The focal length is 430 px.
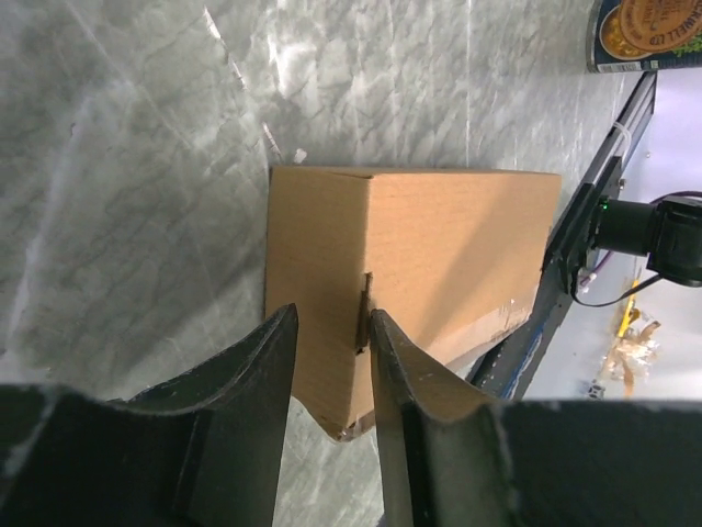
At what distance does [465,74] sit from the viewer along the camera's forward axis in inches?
10.04

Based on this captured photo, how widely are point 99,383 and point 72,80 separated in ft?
0.299

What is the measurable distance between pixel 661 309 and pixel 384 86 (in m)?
1.073

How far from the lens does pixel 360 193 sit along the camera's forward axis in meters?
0.136

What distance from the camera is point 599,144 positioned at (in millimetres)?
507

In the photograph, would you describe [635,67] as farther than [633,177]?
No

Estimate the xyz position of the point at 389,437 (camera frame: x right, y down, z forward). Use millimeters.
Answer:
(8, 34, 85)

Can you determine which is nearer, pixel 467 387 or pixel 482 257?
pixel 467 387

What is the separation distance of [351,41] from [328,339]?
126 mm

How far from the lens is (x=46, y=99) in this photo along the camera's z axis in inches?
4.36

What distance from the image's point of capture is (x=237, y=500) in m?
0.078

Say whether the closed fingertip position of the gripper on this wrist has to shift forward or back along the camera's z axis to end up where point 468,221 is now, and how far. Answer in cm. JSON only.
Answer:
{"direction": "forward", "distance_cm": 3.9}

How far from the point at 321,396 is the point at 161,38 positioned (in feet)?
0.427

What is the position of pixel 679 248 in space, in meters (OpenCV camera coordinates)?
(0.347, -0.018, 0.447)

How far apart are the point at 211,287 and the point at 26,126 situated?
74 millimetres

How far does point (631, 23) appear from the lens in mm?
368

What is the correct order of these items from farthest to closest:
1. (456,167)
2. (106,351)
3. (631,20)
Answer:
(631,20) → (456,167) → (106,351)

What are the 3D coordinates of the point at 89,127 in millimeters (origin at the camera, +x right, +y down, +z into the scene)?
(-73, -39, 119)

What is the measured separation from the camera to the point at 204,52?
13.8cm

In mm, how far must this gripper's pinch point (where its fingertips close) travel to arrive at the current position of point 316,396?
36

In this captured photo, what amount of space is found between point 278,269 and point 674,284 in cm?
105.9

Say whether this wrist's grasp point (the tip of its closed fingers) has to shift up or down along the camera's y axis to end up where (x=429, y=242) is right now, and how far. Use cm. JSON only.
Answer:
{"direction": "up", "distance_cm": 2.7}

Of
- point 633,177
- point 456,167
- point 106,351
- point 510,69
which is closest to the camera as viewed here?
point 106,351

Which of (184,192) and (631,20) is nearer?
(184,192)

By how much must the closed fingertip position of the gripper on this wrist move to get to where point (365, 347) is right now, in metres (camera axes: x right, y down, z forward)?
(0.012, 0.011, 0.003)

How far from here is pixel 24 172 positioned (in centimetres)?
11.1

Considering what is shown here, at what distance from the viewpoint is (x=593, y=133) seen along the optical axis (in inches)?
18.81
